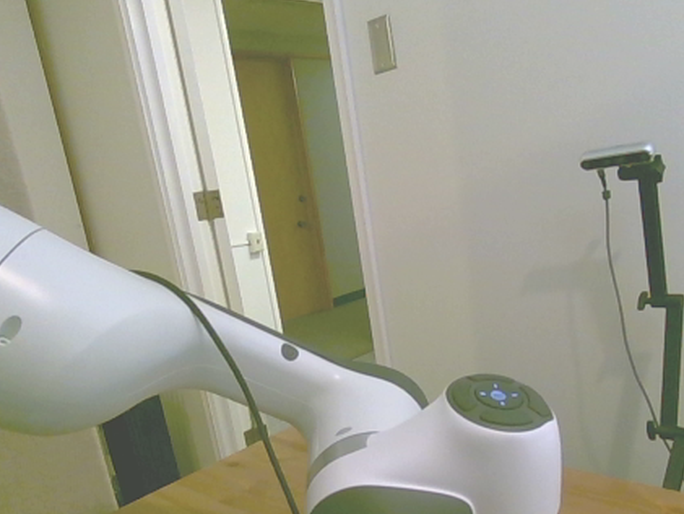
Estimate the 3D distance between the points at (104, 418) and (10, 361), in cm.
6.9
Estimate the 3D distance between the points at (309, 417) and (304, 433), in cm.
1.8
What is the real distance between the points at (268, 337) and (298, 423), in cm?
7.7
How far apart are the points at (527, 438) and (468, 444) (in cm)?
3.6
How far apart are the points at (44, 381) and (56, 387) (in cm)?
0.6
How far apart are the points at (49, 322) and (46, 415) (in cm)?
5.2
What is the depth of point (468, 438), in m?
0.391
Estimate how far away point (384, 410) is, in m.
0.463
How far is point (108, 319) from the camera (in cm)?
34.2
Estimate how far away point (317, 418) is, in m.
0.489
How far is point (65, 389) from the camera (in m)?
0.332
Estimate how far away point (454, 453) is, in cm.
39.5
